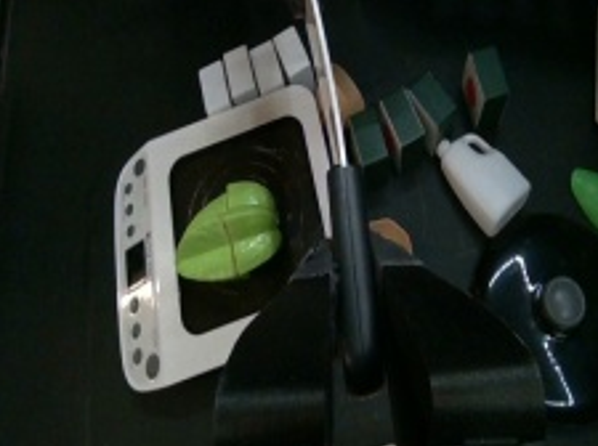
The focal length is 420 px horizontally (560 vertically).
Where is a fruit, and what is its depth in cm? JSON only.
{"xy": [229, 229], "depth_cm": 27.6}
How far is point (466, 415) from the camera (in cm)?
7.1
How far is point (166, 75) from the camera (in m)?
0.418
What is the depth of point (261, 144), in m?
0.339
